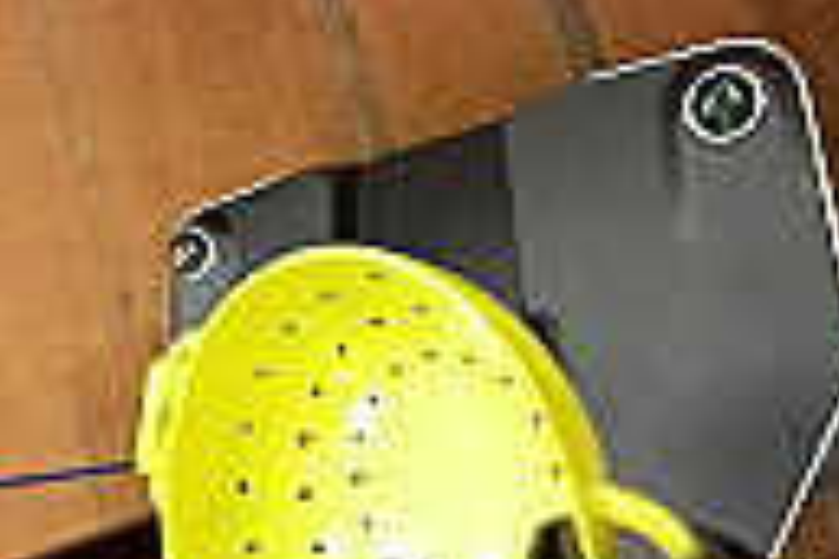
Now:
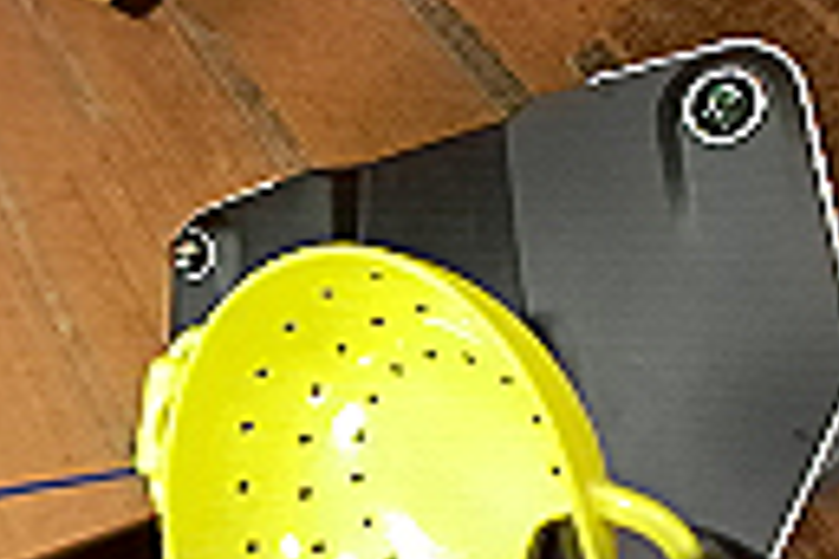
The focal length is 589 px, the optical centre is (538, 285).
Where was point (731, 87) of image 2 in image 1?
moved
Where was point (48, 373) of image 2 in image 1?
[59, 192]
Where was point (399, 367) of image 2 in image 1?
moved
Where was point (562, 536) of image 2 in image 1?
on the gripper
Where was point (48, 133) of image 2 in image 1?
out of view
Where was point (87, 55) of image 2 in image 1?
out of view
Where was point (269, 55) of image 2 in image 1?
out of view
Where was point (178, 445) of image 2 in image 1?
moved
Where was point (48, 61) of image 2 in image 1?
out of view
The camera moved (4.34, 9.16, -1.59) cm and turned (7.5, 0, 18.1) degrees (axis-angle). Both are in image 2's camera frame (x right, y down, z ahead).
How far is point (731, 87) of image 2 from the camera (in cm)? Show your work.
Match in image 1: it moved, so can't triangulate
Depth ≈ 41.2 cm
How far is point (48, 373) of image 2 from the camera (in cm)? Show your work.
Match in image 1: (59, 192)
Lens distortion: small
With the camera's turn undone = (59, 192) rotated by (-7.5, 0, -18.1) degrees = (64, 422)
Parallax in y = 422 − 373 = 49 px
Pixels from centre = 422 − 285 = 137 px
Depth = (focal length × move down − pixels from centre × move ahead) / parallax = (589 × 9.16 − 137 × (-1.59)) / 49 = (5395.24 − (-217.83)) / 49 = 5613.07 / 49 = 114.6 cm
